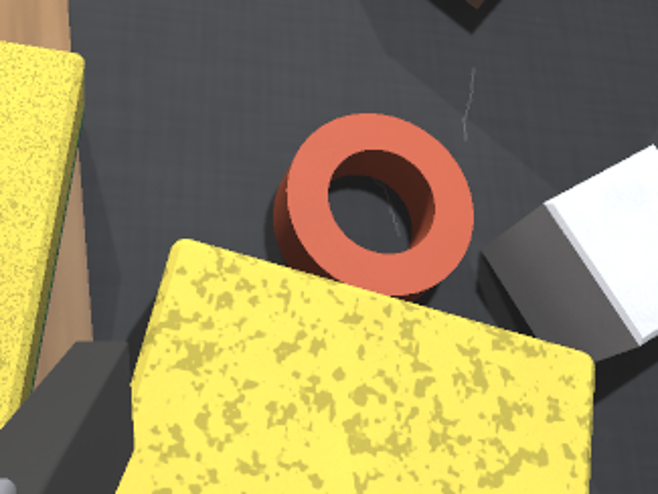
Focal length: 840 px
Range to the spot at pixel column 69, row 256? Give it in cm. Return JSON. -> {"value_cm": 22.8}
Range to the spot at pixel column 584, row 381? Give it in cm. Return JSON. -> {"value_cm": 21.5}
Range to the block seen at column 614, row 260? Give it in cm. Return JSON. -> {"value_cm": 22.6}
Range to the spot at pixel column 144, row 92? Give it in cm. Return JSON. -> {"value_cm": 25.2}
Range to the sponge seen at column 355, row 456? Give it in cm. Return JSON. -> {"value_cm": 19.4}
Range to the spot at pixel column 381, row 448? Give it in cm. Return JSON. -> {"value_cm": 19.6}
